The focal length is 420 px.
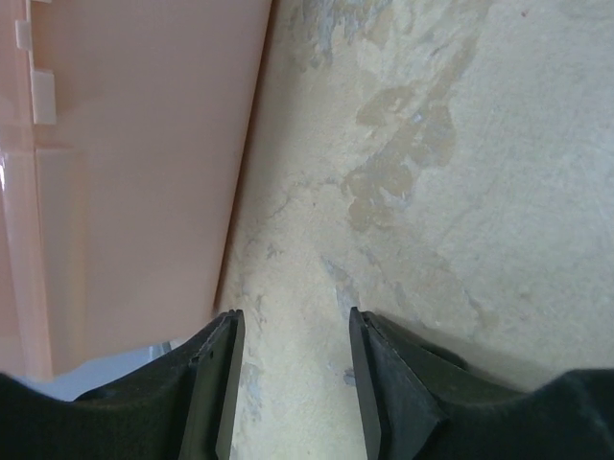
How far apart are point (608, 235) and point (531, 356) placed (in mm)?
33

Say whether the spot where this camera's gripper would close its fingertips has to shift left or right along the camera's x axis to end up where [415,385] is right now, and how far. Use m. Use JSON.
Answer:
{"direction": "right", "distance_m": 0.023}

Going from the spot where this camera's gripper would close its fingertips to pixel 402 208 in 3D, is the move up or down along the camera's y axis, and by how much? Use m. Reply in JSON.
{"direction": "up", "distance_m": 0.035}

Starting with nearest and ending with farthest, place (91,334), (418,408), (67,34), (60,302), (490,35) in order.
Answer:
(418,408) → (490,35) → (67,34) → (60,302) → (91,334)

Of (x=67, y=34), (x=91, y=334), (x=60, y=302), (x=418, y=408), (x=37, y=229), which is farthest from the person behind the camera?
(x=91, y=334)

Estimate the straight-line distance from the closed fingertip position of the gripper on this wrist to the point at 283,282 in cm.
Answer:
6.7

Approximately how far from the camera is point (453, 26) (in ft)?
0.39

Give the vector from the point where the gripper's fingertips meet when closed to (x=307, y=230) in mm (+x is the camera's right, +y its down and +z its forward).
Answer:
(3, -28, 44)

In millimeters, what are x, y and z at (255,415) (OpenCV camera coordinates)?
(-32, 113, 252)

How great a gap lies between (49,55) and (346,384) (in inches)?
6.86

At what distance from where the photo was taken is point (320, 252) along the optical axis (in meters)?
0.18

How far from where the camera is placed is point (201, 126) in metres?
0.22

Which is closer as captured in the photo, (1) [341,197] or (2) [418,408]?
(2) [418,408]

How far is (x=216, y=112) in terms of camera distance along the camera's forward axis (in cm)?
22.0

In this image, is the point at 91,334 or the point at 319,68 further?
the point at 91,334

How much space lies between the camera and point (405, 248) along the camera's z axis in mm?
136

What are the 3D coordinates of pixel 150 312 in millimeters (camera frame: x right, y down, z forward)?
(-102, 54, 269)

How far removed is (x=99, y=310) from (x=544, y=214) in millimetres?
237

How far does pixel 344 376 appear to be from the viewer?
16.6 cm

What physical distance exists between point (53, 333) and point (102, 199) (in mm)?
86

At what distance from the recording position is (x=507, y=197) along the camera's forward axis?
0.10 m

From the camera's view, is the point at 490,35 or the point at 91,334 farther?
the point at 91,334

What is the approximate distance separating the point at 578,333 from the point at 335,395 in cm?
10.8

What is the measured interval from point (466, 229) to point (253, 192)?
0.15 metres

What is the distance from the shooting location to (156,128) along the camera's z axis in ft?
0.67

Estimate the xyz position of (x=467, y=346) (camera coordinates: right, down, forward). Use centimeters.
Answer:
(4.5, 3.2, 11.5)

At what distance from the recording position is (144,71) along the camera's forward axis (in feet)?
0.61
